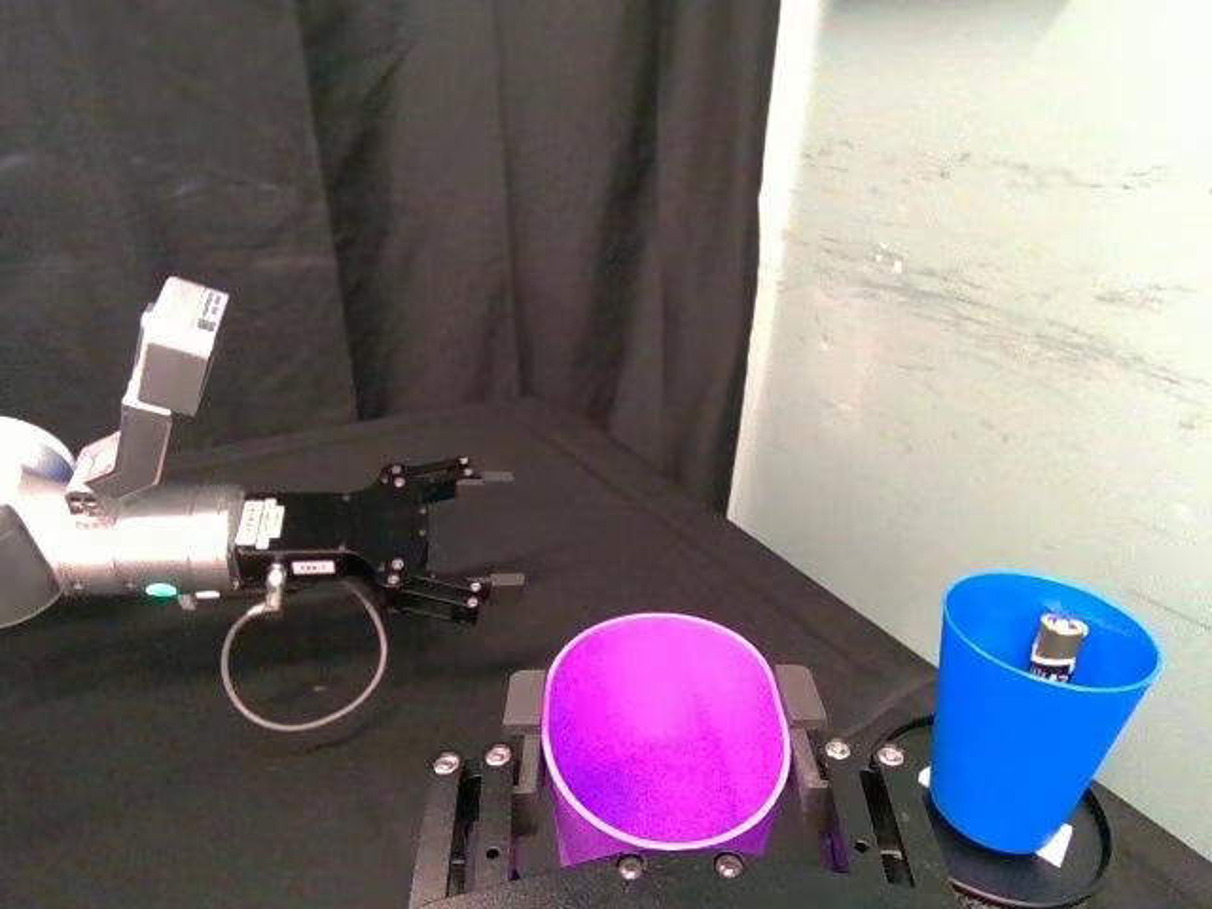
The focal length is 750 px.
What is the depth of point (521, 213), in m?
0.826
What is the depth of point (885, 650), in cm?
50.5
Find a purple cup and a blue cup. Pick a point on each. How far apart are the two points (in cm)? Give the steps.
Purple cup: pixel (667, 743), depth ≈ 17.2 cm
Blue cup: pixel (1025, 739), depth ≈ 22.9 cm
Offset across the image ≈ 11.8 cm
Depth offset = 22.9 − 17.2 = 5.7 cm
Distance = √(offset across the image² + depth offset²) = √(11.8² + 5.7²) = 13.1 cm
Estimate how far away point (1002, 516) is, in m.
0.749
